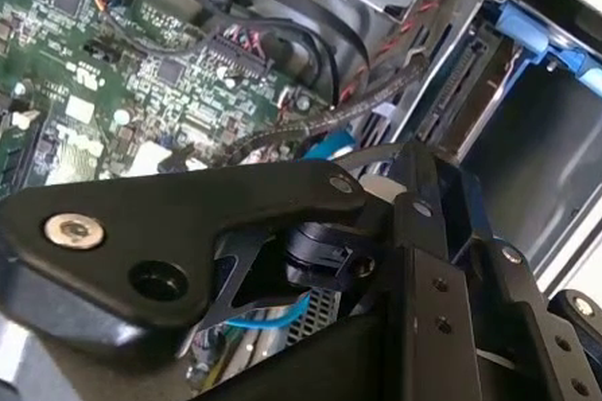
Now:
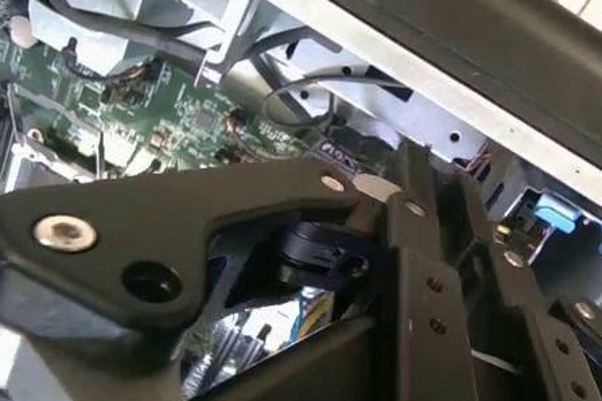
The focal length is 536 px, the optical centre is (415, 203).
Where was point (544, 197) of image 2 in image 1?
[507, 9]
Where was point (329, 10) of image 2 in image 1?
out of view
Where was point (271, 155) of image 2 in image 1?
[159, 46]
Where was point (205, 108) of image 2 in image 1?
out of view
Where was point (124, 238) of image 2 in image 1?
on the gripper
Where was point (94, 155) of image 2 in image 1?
out of view
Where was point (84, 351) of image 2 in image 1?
on the gripper
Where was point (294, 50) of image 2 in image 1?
out of view
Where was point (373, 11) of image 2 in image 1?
out of view
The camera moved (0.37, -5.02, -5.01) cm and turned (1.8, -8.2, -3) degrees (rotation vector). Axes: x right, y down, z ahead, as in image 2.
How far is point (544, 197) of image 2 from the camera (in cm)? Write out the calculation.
In image 1: (507, 9)
Lens distortion: small
Corrected for the turn = (507, 9) rotated by (-1.8, 8.2, 3) degrees = (597, 28)
Disparity in y = 28 − 197 = -169 px
Pixels from centre = 28 − 203 = -175 px
Depth = (focal length × move down − pixels from centre × move ahead) ÷ disparity = (536 × (-5.02) − (-175) × (-5.01)) ÷ (-169) = (-2690.72 − 876.75) ÷ (-169) = -3567.47 ÷ (-169) = 21.1 cm
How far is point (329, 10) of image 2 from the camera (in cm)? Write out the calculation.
In image 1: out of view, so can't triangulate
Estimated depth ≈ 17.8 cm
